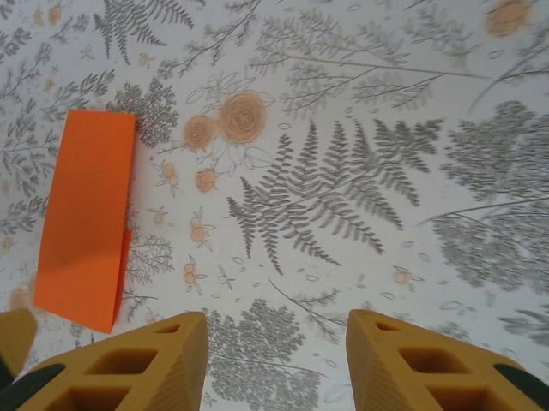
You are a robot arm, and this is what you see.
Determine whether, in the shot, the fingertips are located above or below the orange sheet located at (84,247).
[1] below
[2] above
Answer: 1
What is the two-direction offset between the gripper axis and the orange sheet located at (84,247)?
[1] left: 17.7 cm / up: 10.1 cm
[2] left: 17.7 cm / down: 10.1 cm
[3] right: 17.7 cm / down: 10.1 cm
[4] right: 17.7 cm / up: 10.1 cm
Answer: 2
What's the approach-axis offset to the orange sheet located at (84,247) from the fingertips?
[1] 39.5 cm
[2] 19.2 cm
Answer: 2
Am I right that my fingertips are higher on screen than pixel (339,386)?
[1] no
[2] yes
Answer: 2
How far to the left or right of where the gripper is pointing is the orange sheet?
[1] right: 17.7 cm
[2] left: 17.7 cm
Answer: 2
